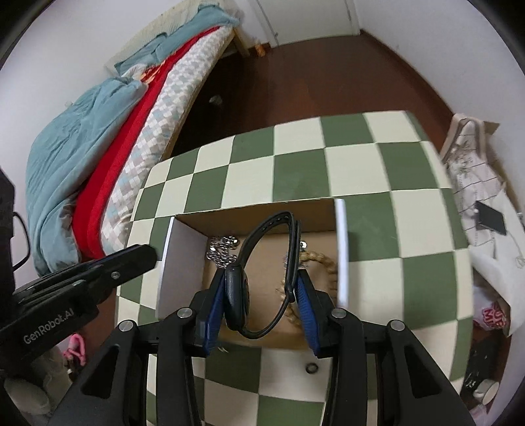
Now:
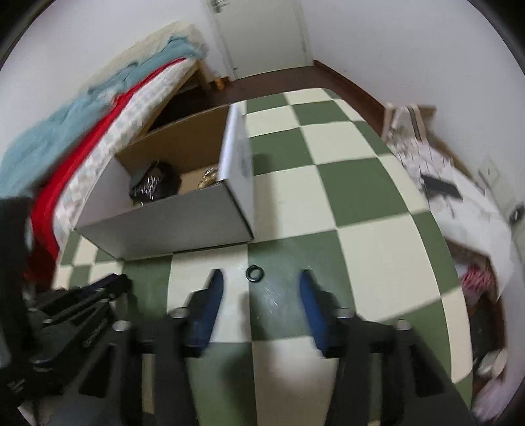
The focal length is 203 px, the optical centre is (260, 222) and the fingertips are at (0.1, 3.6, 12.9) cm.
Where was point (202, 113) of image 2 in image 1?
[300, 198]
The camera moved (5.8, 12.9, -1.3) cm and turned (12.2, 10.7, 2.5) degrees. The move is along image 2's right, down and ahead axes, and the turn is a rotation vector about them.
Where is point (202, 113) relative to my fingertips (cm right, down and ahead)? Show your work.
In image 1: (300, 198)
Lens distortion: too large to triangulate
Depth by eye ≈ 17.9 cm
Right of the camera ≈ -5.9 cm
Down from the camera ≈ -11.1 cm
From the fingertips = (right, down, depth) − fingertips = (-5.9, -11.1, 17.9) − (0.1, 3.6, 12.9) = (-6.0, -14.7, 5.0) cm
Between the fingers? no
